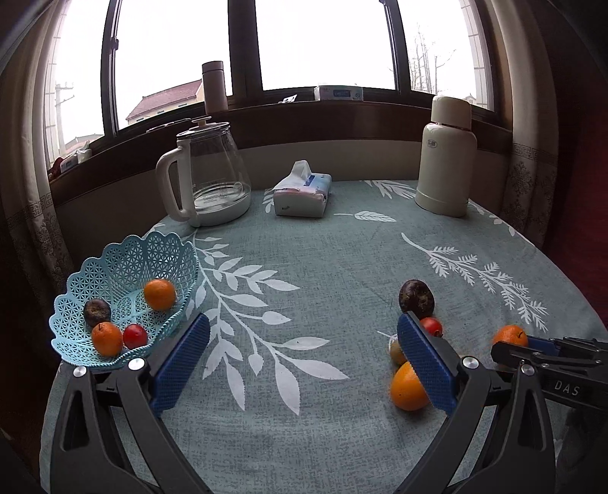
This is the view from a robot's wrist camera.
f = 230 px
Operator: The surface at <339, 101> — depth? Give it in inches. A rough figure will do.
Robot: 21 inches
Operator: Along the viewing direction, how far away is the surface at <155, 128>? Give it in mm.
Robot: 539 millimetres
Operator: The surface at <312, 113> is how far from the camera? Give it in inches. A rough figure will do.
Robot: 22 inches
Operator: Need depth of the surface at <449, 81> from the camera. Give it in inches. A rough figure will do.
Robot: 24 inches
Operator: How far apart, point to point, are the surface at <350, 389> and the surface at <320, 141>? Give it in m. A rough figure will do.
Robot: 0.60 metres
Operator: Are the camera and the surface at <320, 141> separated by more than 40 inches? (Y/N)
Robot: N
